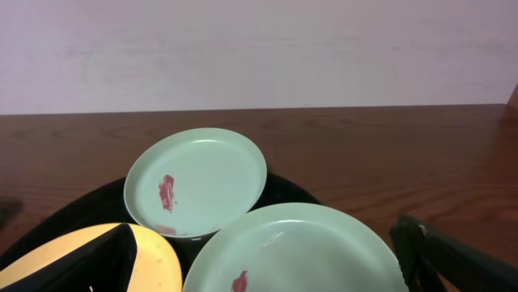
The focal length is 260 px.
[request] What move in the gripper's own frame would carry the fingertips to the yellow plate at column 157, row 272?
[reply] Left by 9.6 cm, down by 14.4 cm, forward by 10.5 cm.
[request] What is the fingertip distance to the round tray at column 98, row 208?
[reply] Roughly 31.5 cm.
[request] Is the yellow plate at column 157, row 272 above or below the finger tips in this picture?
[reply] Below.
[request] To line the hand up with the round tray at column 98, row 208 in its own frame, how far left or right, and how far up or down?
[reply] Left by 20.3 cm, down by 14.0 cm.
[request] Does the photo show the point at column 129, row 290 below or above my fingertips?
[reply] Below.
